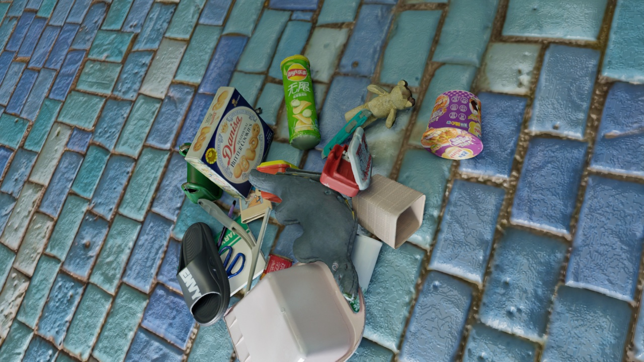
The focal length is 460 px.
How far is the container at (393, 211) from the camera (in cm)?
86.9
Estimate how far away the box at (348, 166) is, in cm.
87.9
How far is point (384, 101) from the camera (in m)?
0.940
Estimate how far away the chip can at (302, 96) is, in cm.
105.4
